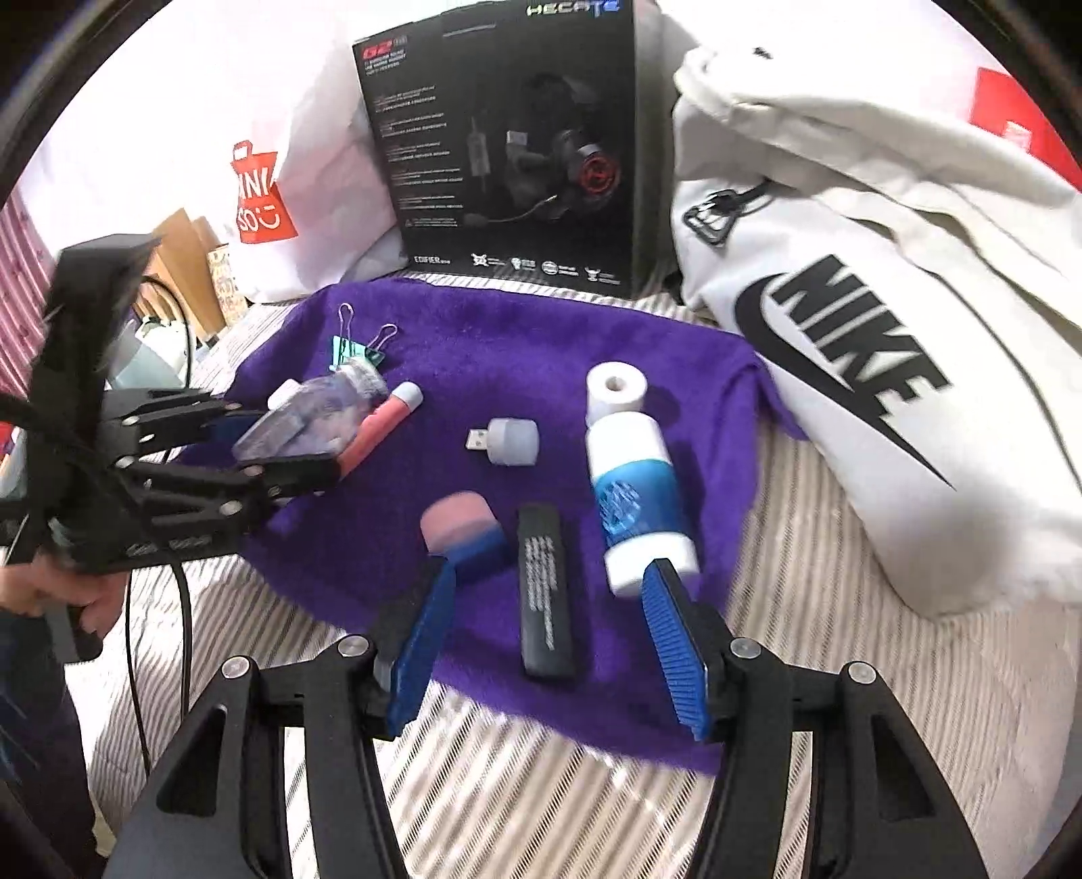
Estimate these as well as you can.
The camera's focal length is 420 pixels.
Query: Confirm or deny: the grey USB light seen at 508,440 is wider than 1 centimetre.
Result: Yep
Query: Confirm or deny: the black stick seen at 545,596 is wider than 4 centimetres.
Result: Nope
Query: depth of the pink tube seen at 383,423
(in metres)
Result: About 0.227 metres
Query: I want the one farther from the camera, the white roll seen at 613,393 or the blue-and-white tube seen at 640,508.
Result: The white roll
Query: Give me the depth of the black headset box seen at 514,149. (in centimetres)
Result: About 22.1 centimetres
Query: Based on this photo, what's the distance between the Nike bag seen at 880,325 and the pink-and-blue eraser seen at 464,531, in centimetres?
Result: About 20.0 centimetres
